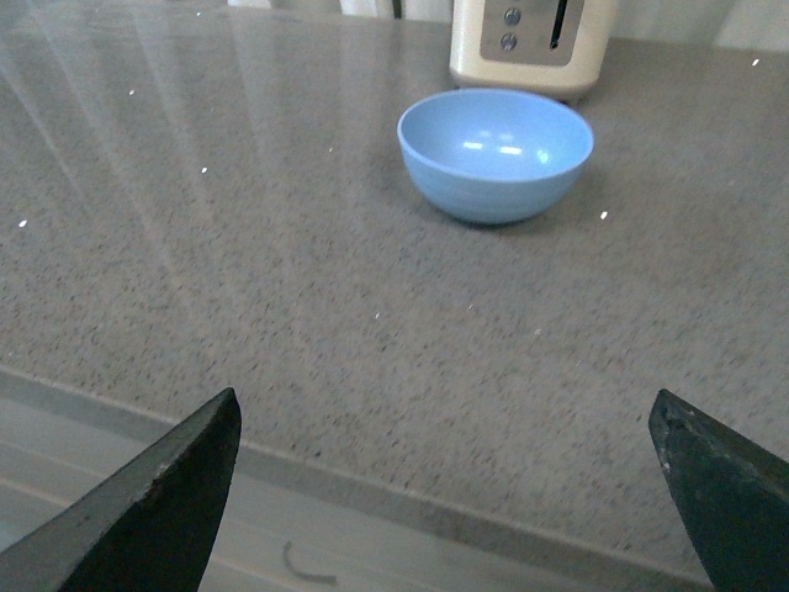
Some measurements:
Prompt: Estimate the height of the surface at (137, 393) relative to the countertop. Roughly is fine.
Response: 0 centimetres

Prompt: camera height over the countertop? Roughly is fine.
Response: 21 centimetres

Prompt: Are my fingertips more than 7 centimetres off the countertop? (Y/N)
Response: Y

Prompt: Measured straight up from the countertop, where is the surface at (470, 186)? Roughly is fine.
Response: 5 centimetres

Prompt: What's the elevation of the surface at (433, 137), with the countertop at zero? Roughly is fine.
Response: 3 centimetres

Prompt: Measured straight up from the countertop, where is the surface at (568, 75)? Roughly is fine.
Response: 4 centimetres

